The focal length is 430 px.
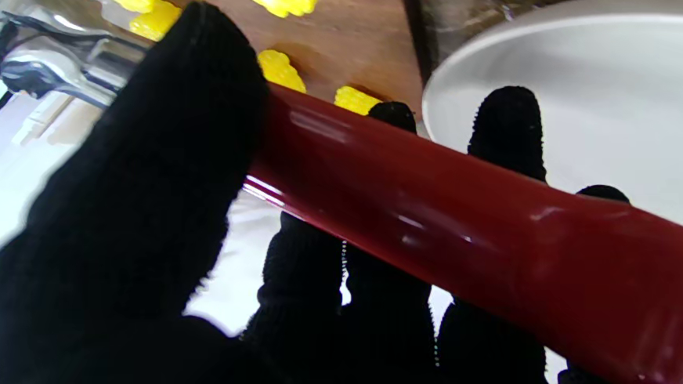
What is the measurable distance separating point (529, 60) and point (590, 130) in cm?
6.6

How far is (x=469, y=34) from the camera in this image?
0.743 feet

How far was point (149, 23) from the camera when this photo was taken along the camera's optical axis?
32.7 centimetres

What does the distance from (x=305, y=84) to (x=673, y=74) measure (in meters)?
0.251

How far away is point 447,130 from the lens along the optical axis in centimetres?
27.7

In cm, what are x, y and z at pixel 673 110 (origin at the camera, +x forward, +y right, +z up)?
(19.9, 16.3, 4.0)

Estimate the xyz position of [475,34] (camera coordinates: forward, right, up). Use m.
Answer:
(0.225, 0.073, 0.086)

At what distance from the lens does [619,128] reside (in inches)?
9.03

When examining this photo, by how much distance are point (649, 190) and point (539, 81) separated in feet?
0.384

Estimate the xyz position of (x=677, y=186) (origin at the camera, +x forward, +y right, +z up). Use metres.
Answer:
(0.249, 0.205, 0.003)

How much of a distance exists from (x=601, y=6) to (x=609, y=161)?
0.149m

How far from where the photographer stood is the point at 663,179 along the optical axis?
0.818 feet

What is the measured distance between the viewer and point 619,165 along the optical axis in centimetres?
25.9

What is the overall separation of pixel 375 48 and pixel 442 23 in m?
0.047

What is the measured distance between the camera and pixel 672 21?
4.95 inches

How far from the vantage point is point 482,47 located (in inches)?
6.96

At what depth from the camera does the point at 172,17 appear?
33.2 centimetres
